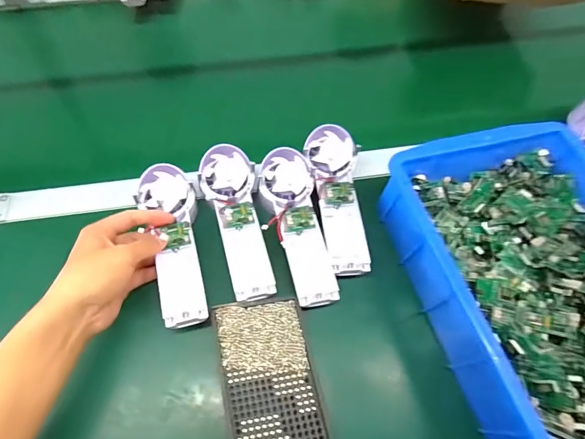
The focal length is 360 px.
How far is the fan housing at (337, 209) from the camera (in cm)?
42.1
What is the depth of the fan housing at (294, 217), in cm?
39.5
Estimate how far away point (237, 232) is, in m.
0.385
